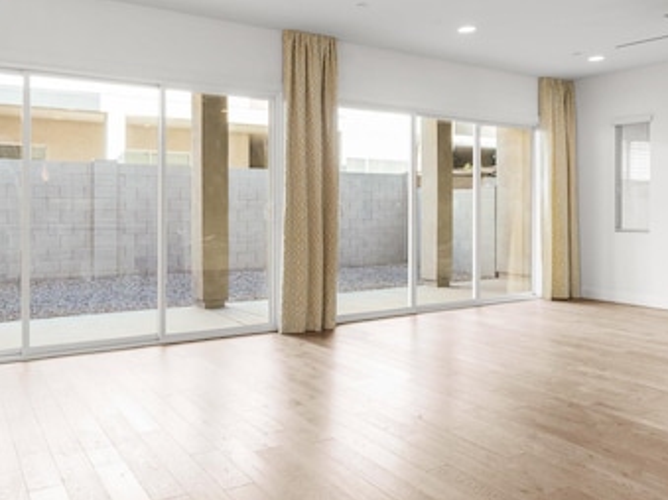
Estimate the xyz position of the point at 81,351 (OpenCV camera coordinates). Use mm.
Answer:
(-2076, 823, 4614)

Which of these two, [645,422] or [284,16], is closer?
[645,422]

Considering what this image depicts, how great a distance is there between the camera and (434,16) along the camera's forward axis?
17.2ft

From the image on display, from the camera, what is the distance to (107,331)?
4.92 metres

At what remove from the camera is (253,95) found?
17.8 ft

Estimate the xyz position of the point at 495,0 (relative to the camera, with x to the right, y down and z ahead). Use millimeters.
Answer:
(1333, -2105, 4873)

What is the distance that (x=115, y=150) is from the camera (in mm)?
4814

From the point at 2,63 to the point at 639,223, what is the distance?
290 inches

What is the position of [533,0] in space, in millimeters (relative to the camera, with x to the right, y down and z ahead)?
(1640, -2100, 4894)

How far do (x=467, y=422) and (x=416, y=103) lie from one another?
13.6 ft

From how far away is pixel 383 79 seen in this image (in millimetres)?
6298

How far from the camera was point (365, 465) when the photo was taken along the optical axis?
281 cm

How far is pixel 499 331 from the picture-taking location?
235 inches

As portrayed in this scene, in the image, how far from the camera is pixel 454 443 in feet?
10.2

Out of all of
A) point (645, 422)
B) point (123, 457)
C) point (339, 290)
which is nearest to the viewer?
point (123, 457)

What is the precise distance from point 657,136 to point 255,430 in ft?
21.1

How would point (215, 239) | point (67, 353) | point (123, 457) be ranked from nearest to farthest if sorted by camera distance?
point (123, 457)
point (67, 353)
point (215, 239)

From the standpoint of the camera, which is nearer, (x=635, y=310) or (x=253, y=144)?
(x=253, y=144)

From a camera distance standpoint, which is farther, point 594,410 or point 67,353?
point 67,353

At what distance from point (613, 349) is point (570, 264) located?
2.93 meters

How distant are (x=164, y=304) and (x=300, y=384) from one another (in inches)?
67.5

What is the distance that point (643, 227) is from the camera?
7.70 meters

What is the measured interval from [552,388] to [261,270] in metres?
2.80
